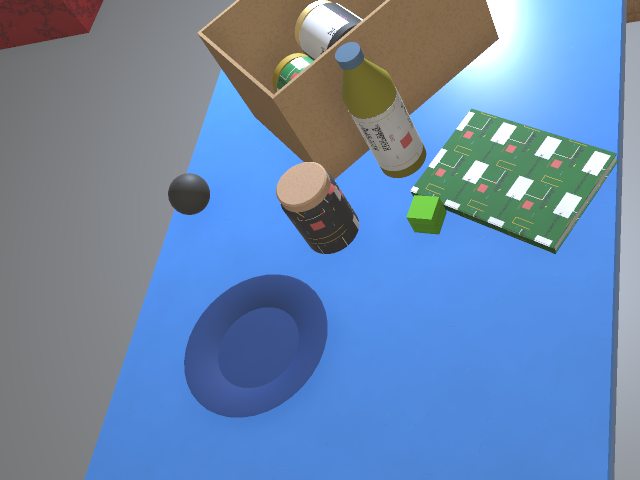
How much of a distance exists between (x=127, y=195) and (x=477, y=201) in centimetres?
169.5

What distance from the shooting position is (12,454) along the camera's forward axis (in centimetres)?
219.7

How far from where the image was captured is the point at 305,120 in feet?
3.553

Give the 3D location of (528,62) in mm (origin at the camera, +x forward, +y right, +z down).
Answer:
(1145, 266, -227)

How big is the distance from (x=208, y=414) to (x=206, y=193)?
0.313m

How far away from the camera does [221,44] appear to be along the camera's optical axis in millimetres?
1194

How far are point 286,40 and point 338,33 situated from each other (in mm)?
137

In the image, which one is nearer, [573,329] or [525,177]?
[573,329]

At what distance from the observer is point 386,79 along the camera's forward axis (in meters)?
1.021

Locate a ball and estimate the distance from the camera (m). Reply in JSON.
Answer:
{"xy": [189, 194], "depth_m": 1.190}

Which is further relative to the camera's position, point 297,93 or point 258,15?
point 258,15

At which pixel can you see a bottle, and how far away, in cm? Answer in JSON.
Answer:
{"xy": [379, 113], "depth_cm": 103.0}

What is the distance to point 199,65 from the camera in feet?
9.086

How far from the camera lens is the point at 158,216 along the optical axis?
2.463 m

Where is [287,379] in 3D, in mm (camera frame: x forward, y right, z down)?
(1010, -37, 157)

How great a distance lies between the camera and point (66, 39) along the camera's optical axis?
10.371 feet

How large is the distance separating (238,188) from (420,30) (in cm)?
32.5

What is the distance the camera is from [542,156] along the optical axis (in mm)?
1037

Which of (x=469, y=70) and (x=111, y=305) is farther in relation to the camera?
(x=111, y=305)
